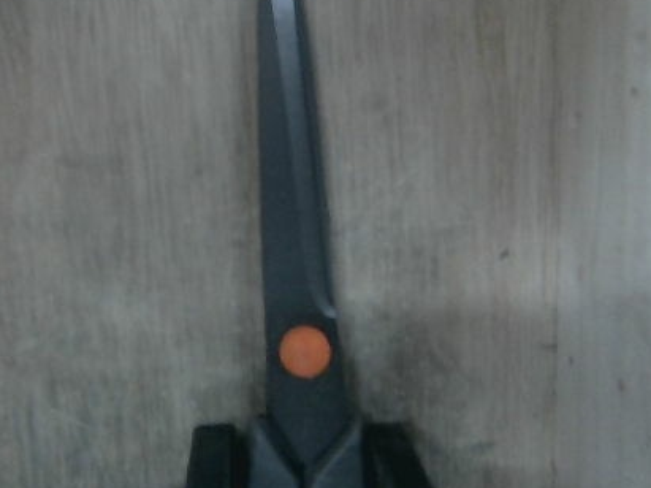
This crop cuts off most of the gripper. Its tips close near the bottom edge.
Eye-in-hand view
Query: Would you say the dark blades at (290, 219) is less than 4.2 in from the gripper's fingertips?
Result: Yes.
